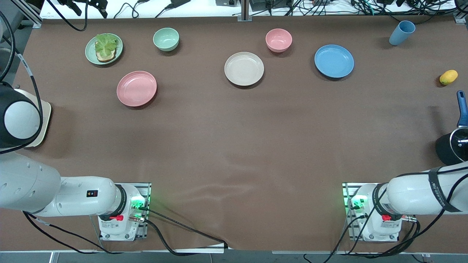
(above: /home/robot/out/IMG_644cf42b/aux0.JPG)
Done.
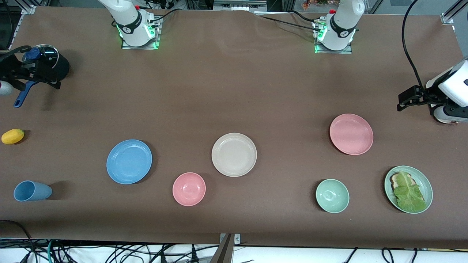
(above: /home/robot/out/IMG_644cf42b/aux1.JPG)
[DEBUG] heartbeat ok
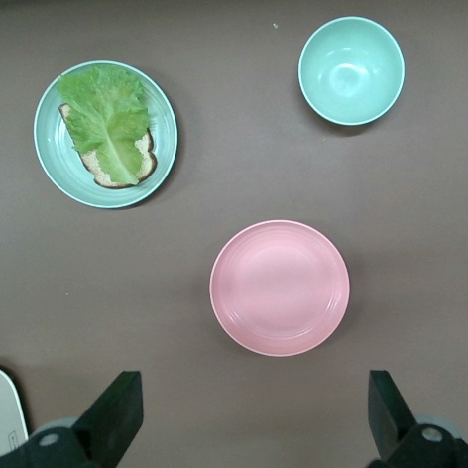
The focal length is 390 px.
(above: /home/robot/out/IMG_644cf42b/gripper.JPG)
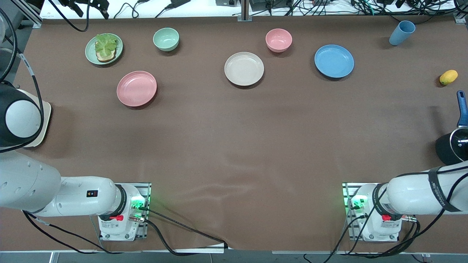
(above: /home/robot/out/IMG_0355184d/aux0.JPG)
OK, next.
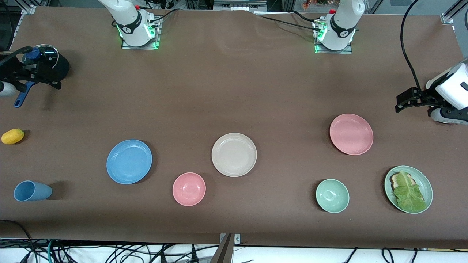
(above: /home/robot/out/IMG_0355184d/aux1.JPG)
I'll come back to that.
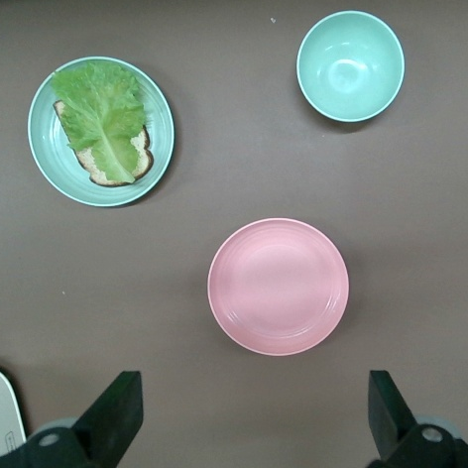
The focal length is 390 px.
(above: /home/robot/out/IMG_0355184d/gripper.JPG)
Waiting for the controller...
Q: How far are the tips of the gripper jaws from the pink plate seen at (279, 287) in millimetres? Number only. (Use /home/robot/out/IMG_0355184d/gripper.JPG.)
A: 396
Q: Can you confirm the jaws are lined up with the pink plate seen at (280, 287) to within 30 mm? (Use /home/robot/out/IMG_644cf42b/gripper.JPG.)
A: Nope.
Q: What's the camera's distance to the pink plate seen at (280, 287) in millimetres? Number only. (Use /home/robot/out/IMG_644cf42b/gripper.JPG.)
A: 565
